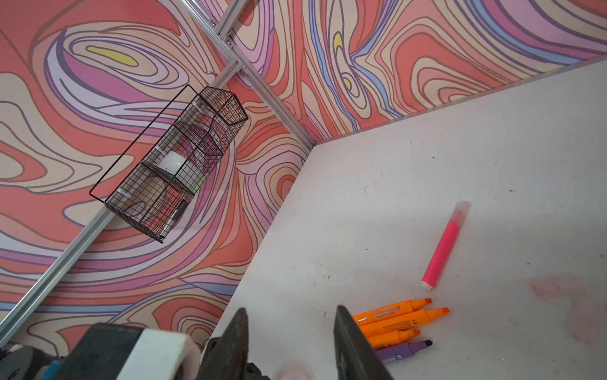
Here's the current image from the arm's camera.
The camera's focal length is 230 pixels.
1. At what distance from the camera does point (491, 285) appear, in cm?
29.1 cm
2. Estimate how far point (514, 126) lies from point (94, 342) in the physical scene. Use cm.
54.6 cm
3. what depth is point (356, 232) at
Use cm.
47.6 cm
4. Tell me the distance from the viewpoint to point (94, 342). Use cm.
8.7 cm
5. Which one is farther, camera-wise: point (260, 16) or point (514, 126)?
point (260, 16)
